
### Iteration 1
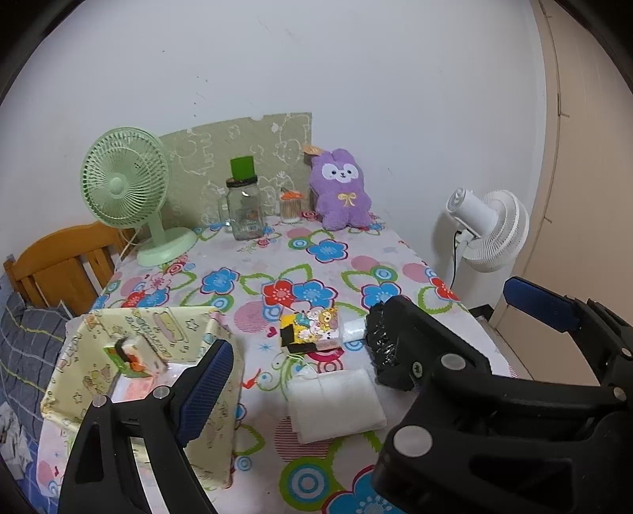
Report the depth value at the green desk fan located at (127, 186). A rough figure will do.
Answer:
around 32 cm
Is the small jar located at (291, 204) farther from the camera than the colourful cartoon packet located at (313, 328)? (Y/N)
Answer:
Y
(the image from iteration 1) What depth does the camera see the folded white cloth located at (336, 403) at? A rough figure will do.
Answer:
around 21 cm

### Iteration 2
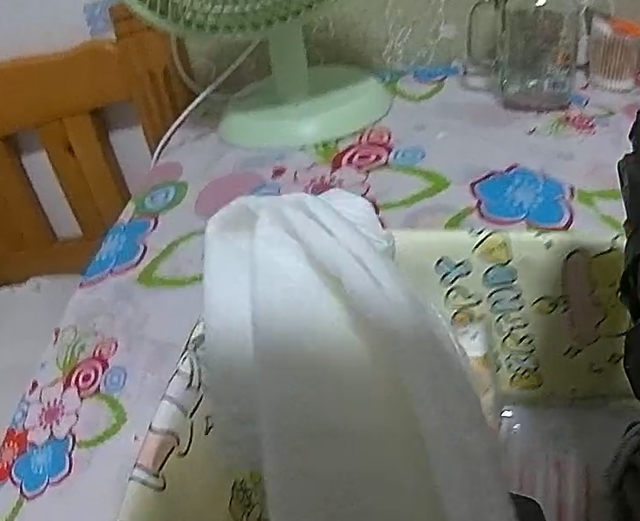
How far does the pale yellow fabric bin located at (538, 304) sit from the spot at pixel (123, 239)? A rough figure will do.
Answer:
around 32 cm

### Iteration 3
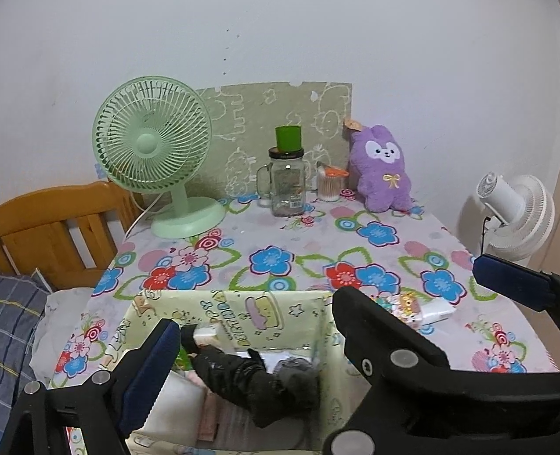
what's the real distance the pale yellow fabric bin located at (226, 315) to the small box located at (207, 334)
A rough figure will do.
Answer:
around 3 cm
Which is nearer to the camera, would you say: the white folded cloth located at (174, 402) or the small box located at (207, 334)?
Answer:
the white folded cloth
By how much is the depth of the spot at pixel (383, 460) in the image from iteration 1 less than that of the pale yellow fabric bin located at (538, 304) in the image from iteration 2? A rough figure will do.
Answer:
14 cm
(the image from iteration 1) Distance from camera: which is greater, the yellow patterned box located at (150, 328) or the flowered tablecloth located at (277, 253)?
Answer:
the flowered tablecloth

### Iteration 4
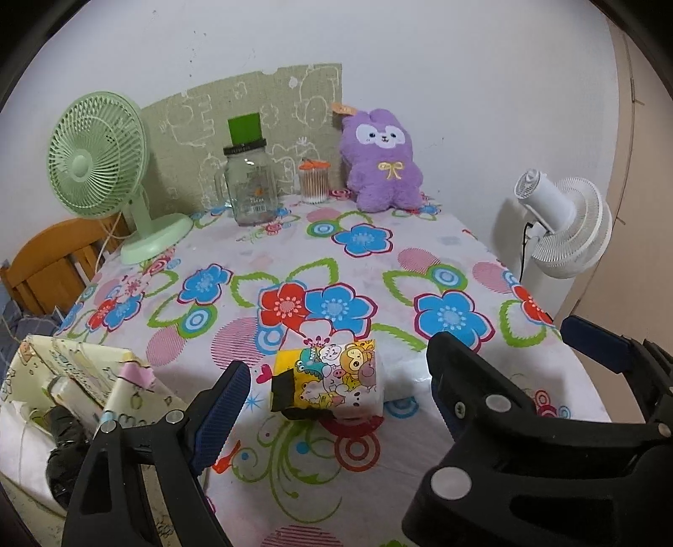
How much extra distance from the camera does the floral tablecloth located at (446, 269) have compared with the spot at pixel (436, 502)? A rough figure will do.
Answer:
around 26 cm
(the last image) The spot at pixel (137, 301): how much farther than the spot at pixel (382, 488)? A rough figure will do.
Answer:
around 15 cm
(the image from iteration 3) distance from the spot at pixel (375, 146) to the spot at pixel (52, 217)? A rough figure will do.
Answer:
around 91 cm
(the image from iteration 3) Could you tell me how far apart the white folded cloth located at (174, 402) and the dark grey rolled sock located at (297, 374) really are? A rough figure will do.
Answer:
around 11 cm
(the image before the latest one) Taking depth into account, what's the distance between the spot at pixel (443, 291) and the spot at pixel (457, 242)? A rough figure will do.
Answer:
around 17 cm
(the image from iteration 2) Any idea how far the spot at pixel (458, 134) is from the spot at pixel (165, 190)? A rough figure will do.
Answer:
around 25 cm
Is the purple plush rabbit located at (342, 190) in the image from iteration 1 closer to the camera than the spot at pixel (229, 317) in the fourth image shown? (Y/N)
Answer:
N
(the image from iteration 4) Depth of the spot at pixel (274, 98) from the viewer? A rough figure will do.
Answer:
around 38 cm
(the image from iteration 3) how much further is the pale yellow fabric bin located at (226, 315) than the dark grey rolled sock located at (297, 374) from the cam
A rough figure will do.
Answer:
around 5 cm
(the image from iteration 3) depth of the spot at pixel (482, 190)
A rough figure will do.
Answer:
around 62 cm
